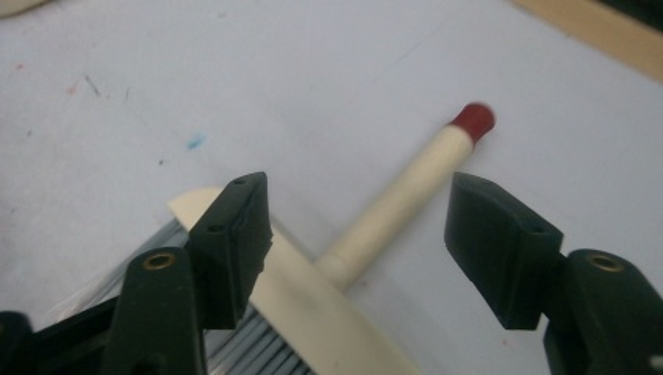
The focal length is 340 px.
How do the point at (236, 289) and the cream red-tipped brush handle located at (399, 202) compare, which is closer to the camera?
the point at (236, 289)
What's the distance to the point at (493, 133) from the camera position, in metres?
0.224 metres
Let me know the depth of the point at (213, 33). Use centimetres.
25.1 centimetres
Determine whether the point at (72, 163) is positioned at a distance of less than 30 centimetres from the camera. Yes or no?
yes
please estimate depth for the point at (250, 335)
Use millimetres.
148 millimetres
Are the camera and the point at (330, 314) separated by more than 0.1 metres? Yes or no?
yes
